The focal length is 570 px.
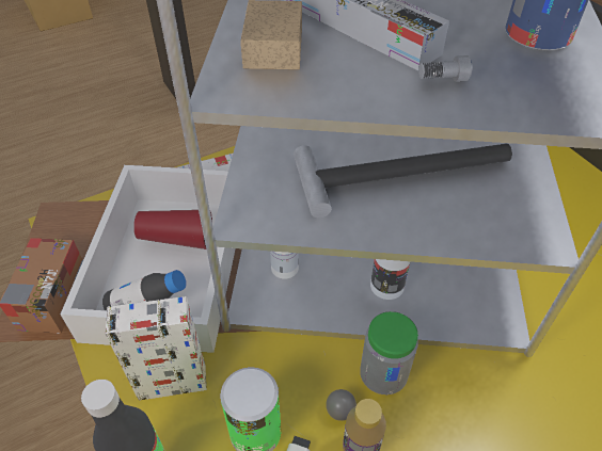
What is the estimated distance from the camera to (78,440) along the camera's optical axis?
1.404 m

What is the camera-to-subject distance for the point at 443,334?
815 millimetres

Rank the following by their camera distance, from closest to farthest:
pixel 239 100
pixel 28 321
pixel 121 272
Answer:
pixel 239 100
pixel 28 321
pixel 121 272

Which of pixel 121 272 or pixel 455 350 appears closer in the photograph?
pixel 455 350

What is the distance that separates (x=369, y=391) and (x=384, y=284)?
0.512 ft

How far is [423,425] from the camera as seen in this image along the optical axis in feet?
2.426

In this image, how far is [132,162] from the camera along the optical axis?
6.855 ft

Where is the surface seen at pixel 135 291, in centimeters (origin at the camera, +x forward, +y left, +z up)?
(79.5, 23.2, -9.3)

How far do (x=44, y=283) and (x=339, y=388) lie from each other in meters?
0.442

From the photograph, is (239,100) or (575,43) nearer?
(239,100)

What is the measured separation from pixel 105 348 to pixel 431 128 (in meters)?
0.565

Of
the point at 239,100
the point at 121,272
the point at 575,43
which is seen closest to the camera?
the point at 239,100

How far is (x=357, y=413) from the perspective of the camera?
0.638 m

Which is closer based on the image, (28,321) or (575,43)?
(575,43)

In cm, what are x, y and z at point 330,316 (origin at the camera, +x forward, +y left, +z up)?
(83.7, -4.4, -13.4)

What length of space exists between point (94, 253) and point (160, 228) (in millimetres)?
108

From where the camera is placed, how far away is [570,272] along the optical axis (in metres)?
0.666

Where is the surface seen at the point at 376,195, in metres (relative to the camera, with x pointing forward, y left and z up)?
(0.737, -0.098, 0.039)

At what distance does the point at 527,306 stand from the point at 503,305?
4.7 cm

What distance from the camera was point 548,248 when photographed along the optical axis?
2.219ft

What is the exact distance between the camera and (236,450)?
2.341 ft

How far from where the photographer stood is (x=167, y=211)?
2.997ft

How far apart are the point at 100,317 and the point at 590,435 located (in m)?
0.666
